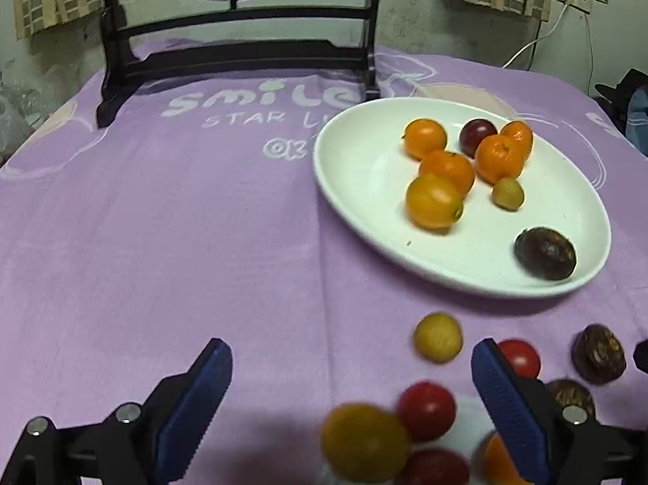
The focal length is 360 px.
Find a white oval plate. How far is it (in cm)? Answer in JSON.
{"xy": [364, 171], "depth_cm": 29.1}
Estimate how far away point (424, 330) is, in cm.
17.9
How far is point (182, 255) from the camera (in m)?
0.22
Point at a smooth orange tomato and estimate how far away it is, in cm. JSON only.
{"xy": [431, 199], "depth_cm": 22.9}
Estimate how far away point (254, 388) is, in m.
0.17
